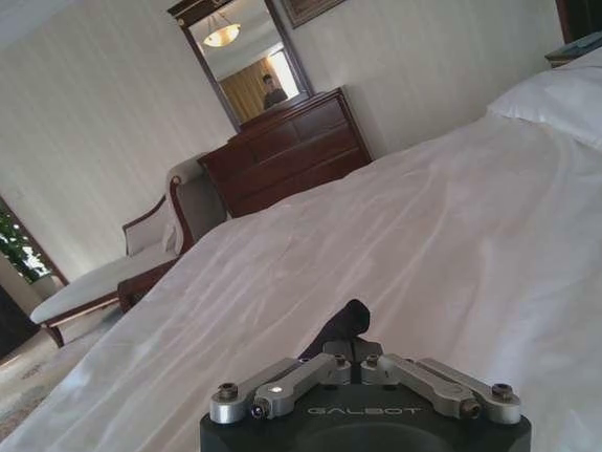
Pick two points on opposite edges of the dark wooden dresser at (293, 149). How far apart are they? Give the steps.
True size ≈ 113.3 cm
Edge pixels: (213, 181), (355, 125)
Size in pixels = √((355 − 213)² + (181 − 125)²) = 153 px
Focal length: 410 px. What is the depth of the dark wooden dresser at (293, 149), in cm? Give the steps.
Distance = focal length × true size / size in pixels = 410 × 113.3 / 153 = 303.6 cm
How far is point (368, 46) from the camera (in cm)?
306.1
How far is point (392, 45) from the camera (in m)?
3.045
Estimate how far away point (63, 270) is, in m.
4.056
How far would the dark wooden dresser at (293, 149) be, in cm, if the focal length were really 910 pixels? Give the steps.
Distance = focal length × true size / size in pixels = 910 × 113.3 / 153 = 673.9 cm
